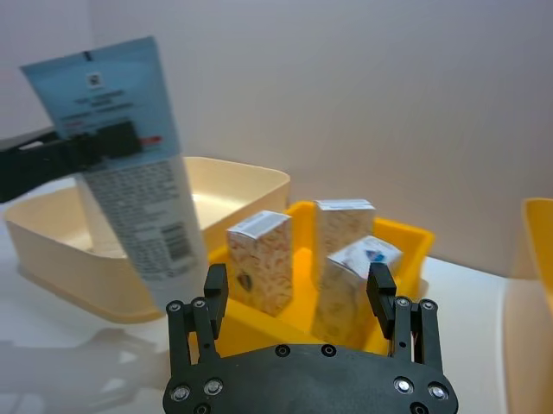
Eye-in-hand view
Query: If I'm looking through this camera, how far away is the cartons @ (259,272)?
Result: 12.2 inches.
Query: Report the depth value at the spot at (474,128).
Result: 16.2 inches.
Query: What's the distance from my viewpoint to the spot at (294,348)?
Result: 4.8 inches.
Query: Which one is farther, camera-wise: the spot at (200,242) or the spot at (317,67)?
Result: The spot at (317,67).
